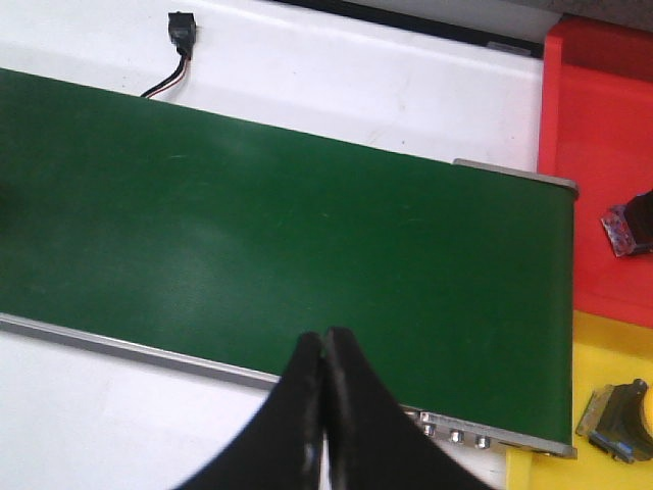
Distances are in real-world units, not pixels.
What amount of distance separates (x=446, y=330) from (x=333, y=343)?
0.592ft

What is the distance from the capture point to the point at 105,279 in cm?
27.2

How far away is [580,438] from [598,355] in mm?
56

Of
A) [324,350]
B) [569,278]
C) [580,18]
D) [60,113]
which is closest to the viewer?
[324,350]

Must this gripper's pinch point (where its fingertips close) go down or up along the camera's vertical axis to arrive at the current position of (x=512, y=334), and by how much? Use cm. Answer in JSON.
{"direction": "down", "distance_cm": 2.2}

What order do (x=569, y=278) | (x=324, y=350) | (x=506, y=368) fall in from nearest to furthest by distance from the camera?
(x=324, y=350), (x=506, y=368), (x=569, y=278)

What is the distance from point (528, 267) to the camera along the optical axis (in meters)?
0.287

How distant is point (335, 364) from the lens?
3.71 inches

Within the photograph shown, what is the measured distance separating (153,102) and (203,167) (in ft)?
0.190

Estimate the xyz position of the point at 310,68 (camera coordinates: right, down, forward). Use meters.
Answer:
(-0.010, -0.139, 0.425)

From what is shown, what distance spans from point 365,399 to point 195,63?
1.293ft

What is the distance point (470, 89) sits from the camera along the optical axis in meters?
0.425

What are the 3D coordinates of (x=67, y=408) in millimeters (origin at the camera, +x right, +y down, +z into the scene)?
(-155, 107, 308)

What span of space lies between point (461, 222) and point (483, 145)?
132mm

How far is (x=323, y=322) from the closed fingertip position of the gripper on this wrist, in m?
0.153

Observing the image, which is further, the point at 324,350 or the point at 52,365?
the point at 52,365

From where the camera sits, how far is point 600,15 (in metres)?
0.384

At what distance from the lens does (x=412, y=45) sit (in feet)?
1.451

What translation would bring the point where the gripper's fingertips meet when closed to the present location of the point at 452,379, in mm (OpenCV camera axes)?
(64, 43, 144)

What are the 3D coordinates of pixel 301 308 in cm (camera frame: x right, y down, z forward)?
(-1.2, 4.1, 27.1)

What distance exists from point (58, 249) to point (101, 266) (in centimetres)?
2.6

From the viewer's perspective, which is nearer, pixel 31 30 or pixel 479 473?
pixel 479 473

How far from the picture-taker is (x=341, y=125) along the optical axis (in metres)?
0.403

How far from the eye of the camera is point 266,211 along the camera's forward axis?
293mm

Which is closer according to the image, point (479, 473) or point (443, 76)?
point (479, 473)

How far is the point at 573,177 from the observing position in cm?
39.1

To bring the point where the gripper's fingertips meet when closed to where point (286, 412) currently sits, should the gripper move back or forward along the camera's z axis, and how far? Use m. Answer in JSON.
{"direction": "back", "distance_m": 0.038}
